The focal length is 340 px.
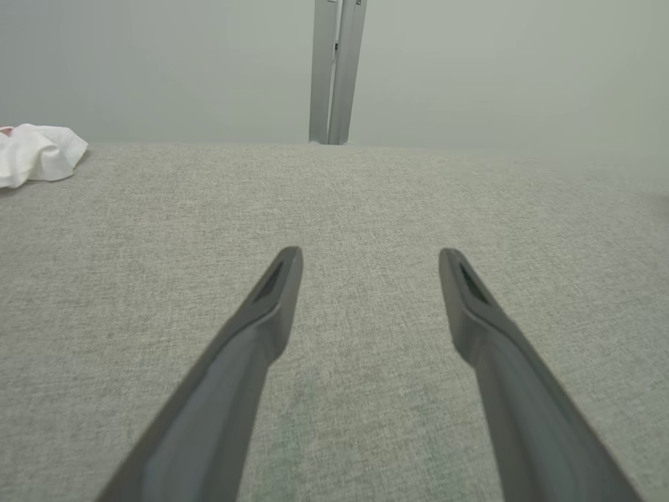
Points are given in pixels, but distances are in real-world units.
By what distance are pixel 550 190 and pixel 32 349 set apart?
0.369 metres

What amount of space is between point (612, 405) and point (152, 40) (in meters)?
0.640

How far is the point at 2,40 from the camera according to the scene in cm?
45.4

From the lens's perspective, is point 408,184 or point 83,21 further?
point 83,21

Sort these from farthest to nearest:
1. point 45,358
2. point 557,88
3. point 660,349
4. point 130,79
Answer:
1. point 557,88
2. point 130,79
3. point 660,349
4. point 45,358

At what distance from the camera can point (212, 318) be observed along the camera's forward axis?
0.157m

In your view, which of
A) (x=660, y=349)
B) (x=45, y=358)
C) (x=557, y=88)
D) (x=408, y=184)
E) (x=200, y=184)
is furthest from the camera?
(x=557, y=88)

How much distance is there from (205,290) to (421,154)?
0.859 feet

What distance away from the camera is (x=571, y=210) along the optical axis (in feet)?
0.890

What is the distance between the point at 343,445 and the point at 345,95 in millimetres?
585

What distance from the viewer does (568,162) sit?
382 mm

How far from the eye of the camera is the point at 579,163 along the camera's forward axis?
0.383m

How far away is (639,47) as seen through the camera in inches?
24.51

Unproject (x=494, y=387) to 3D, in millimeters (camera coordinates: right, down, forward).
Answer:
(32, 27, 66)

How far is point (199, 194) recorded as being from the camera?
9.14 inches

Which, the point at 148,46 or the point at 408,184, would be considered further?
the point at 148,46

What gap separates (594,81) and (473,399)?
2.723ft

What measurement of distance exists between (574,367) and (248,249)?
0.177 m

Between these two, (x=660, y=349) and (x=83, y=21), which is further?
(x=83, y=21)

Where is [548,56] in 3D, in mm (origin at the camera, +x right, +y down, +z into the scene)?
(412, -376, 606)

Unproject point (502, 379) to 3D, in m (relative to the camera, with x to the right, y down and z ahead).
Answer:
(0.032, 0.025, 0.064)

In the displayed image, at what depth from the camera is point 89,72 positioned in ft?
1.636

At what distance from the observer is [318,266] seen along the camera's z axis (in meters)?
0.188
